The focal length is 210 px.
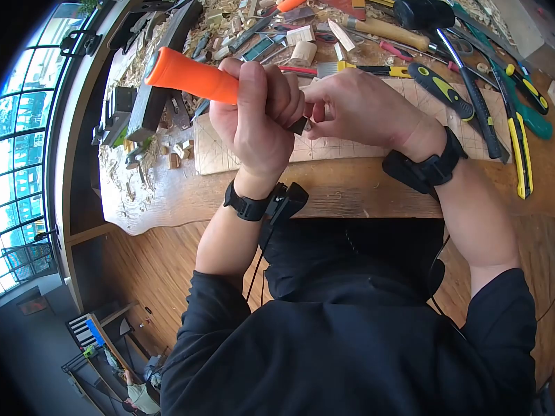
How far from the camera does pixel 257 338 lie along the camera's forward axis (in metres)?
0.234

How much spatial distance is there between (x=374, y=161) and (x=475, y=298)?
0.791 feet

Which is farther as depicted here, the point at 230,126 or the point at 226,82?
the point at 230,126

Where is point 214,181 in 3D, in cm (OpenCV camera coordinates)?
(-11.8, -4.9, 38.2)

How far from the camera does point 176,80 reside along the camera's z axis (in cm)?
11.4

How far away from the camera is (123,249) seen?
7.748 ft

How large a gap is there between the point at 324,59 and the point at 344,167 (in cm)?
17.7

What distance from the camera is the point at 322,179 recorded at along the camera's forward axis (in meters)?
0.301

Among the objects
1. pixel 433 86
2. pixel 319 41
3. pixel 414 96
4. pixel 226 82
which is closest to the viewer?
pixel 226 82

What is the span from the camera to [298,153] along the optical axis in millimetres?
298

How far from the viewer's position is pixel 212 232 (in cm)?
29.5

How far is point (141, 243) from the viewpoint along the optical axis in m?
2.004

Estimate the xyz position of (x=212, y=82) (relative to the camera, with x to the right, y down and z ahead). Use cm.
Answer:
(-4.7, -8.6, 12.2)

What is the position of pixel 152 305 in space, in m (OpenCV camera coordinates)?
(-1.783, 1.294, 2.361)

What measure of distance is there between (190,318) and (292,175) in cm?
26.3

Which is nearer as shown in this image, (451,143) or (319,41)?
(451,143)

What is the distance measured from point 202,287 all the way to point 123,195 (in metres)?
0.488

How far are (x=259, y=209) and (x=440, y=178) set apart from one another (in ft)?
0.695

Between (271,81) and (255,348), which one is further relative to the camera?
(255,348)

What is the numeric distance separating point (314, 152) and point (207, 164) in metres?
0.193

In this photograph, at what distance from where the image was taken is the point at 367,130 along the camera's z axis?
184 mm

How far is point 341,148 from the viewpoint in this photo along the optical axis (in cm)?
27.1

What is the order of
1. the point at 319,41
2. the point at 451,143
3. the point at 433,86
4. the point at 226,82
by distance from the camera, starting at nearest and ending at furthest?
the point at 226,82 → the point at 451,143 → the point at 433,86 → the point at 319,41
